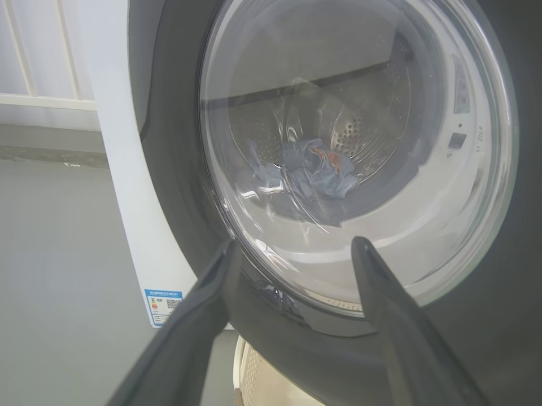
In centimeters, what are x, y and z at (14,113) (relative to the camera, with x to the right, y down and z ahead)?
(-114.2, -40.1, 133.2)

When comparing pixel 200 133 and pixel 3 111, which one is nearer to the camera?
pixel 200 133

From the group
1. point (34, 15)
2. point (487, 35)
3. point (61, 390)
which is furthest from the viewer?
point (34, 15)

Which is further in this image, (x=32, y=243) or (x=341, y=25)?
(x=32, y=243)

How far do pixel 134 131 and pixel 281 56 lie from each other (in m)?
0.218

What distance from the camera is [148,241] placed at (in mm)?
481

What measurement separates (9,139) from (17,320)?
3.304 feet

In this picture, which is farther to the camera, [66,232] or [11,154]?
[11,154]

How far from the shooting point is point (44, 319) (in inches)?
24.62

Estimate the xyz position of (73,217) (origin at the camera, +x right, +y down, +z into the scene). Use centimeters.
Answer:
(-64.3, 4.9, 96.4)

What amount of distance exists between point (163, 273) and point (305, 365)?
12.71 inches

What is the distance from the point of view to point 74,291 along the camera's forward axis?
2.288 ft

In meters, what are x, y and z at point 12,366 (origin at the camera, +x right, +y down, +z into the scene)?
(-0.487, 0.308, 0.530)

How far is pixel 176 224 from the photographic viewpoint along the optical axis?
0.412 metres

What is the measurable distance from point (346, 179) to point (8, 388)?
2.305 ft

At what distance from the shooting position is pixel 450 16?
0.964ft

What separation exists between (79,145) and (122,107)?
111.5 cm

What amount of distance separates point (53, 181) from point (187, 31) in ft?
3.727

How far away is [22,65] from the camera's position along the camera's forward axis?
3.831 feet

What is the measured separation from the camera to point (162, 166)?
1.258 feet

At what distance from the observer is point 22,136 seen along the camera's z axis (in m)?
1.300

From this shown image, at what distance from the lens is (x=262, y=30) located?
0.338 meters

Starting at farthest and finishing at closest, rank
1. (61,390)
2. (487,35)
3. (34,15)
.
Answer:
(34,15), (61,390), (487,35)
